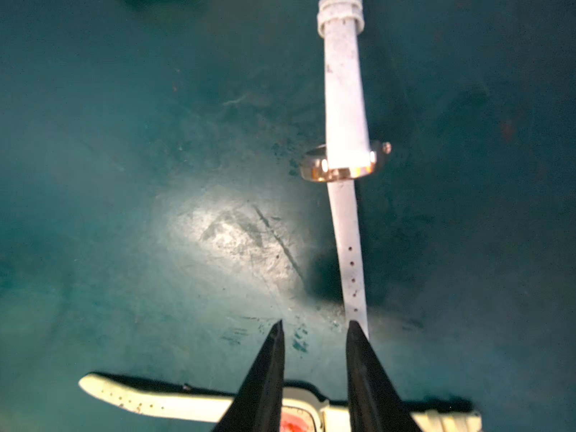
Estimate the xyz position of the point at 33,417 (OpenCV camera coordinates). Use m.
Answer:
(-0.166, 0.123, 0.183)

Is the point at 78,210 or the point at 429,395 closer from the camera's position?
the point at 429,395

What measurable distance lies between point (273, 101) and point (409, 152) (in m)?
0.064

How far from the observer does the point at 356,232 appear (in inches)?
4.28

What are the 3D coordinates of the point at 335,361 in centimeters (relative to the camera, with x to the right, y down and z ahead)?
(2.5, 7.0, 12.7)

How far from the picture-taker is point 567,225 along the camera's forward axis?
0.092 metres

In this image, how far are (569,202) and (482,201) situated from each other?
0.034m

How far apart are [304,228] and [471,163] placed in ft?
0.254

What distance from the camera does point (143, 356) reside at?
15.3 centimetres

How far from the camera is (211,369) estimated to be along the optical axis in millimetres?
144

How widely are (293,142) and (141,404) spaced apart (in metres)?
0.166

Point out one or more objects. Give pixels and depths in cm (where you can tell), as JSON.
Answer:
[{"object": "red-marked dial", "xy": [295, 422]}, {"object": "gilt round case", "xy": [316, 170], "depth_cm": 9.1}]

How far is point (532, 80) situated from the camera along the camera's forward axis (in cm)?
8.4

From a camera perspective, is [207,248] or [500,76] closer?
[500,76]

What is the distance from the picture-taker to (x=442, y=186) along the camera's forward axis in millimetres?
99

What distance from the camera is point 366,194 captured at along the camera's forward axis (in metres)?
0.107

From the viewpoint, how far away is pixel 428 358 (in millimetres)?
116

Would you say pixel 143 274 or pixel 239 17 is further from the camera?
pixel 143 274
